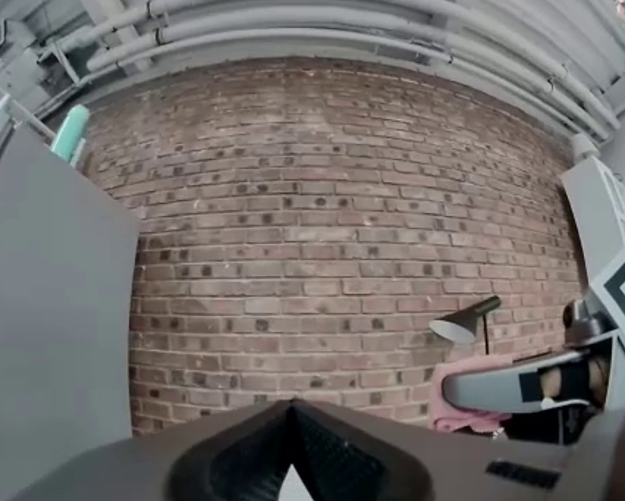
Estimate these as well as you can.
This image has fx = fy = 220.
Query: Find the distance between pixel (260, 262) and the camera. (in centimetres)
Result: 68.6 cm
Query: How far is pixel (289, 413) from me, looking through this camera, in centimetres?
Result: 8.3 cm
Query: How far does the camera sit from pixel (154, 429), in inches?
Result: 18.3 in
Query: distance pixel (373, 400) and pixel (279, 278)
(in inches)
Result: 19.2 in
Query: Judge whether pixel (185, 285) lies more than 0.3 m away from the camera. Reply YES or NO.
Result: YES
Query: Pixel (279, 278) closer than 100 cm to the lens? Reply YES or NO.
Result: YES
